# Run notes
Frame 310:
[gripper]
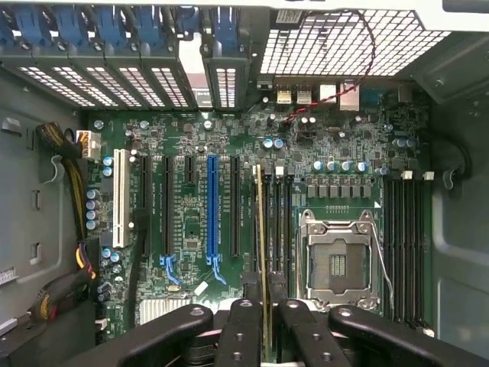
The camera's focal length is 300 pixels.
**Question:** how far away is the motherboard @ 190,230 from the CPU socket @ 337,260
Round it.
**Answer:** 14 centimetres

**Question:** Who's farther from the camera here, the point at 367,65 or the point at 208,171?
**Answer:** the point at 208,171

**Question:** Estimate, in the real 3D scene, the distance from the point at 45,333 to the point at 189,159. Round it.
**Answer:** 16 centimetres

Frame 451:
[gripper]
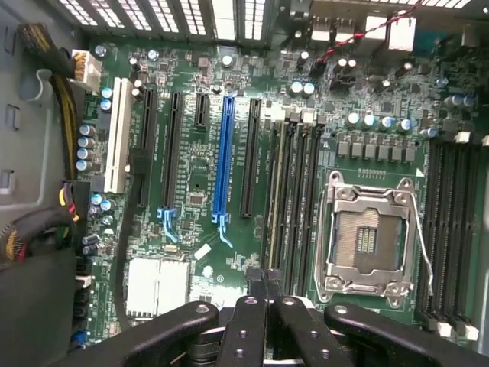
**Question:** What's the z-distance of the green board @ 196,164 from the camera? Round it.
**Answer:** 24 centimetres

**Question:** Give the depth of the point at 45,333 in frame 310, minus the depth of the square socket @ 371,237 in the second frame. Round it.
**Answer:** -5 centimetres

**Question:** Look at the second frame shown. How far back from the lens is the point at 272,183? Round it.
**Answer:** 24 centimetres

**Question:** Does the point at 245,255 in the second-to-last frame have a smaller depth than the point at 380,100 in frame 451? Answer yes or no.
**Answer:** no

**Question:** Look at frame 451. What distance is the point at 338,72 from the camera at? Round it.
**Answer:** 24 centimetres

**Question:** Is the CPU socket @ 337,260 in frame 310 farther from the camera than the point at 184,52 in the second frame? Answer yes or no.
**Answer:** yes

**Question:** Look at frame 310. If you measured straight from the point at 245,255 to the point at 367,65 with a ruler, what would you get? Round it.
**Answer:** 19 centimetres

